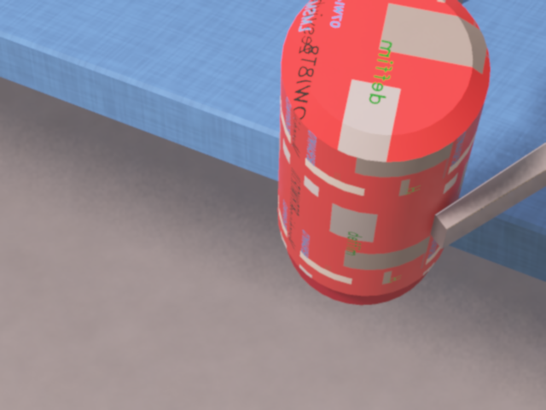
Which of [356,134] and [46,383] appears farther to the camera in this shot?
[46,383]

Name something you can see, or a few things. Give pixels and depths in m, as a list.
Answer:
- jar (374, 138): 0.534 m

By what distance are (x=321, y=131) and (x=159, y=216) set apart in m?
1.289

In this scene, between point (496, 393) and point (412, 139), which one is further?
point (496, 393)

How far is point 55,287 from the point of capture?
1.747 meters

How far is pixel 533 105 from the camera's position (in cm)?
83.1

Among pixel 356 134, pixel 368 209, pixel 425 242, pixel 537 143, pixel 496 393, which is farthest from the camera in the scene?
pixel 496 393

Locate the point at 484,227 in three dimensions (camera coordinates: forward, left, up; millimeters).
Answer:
(784, -91, -10)

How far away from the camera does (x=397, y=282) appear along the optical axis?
0.643m

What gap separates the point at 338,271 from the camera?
0.632 m

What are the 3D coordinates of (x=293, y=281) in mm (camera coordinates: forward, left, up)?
(1743, -20, -73)

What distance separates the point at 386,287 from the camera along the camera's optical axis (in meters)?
0.645

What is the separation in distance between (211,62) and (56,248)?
95.1cm

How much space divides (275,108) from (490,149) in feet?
0.334

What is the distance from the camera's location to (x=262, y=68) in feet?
2.819

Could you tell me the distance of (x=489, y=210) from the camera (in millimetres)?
602

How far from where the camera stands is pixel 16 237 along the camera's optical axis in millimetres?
1804
